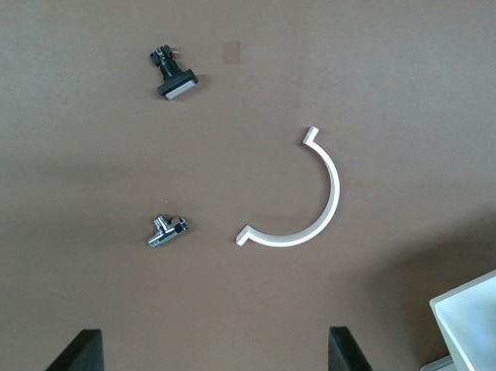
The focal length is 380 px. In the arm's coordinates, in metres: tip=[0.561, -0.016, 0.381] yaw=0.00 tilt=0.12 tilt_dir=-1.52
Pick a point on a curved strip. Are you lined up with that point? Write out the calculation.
Curved strip: pixel (249, 234)
Going straight down, the gripper lands at: (232, 179)
Error right in the picture ≈ 0.022 m
Error up in the picture ≈ -0.077 m
Picture right, in the arm's axes = (cos(yaw), sin(yaw)) = (cos(0.00), sin(0.00)) = (1.000, 0.000)
Picture up, in the arm's axes = (-sin(yaw), cos(yaw)) = (0.000, 1.000)
Move = error right * picture right + error up * picture up = 0.022 * (1.000, 0.000) + (-0.077) * (0.000, 1.000) = (0.022, -0.077) m
Target = tip + move = (0.561, -0.016) + (0.022, -0.077) = (0.583, -0.093) m
Length of the move = sqrt(0.022^2 + (-0.077)^2) = 0.080 m
Lined up (within 0.02 m)? 0.080 >= 0.02, so no
